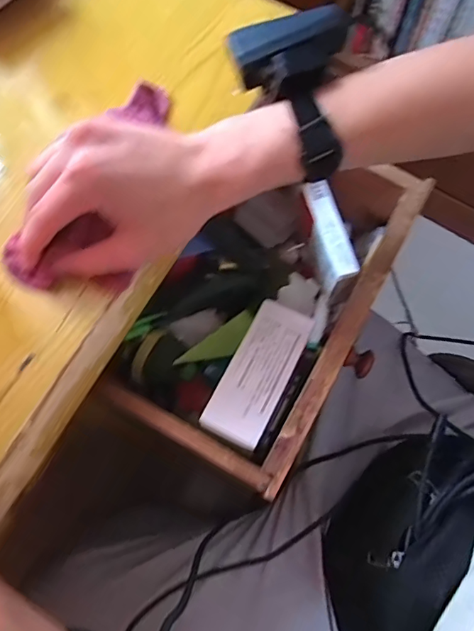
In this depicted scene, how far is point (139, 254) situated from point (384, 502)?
1.095 feet

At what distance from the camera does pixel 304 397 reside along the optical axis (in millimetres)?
375

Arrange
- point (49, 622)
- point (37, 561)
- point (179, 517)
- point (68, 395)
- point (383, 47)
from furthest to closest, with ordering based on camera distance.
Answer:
point (383, 47)
point (179, 517)
point (37, 561)
point (68, 395)
point (49, 622)

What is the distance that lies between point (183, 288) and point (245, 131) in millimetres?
202

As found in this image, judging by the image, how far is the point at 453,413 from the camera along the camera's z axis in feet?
1.699

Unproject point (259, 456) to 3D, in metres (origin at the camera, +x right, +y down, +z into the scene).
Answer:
(0.021, 0.132, 0.472)

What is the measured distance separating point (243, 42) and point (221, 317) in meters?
0.253

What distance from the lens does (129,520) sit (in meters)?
0.659

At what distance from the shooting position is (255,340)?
1.340 ft

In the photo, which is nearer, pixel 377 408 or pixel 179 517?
pixel 377 408

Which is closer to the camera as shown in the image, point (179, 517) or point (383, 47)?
point (179, 517)

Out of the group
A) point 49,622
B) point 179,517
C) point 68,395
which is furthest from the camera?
point 179,517

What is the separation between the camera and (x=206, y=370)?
48.1cm

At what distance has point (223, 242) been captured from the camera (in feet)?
1.613

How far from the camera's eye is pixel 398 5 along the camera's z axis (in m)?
0.905

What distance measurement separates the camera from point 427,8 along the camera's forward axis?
891mm

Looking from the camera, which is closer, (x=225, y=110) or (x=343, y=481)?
(x=225, y=110)

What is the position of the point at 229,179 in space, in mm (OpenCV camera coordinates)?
(-5, -83, 308)

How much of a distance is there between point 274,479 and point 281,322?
12.4 centimetres

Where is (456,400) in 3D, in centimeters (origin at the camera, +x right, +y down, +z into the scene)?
(22.6, 8.8, 52.0)

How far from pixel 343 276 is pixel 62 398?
239 millimetres

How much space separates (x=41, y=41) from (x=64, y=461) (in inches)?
18.80

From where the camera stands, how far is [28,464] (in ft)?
1.030
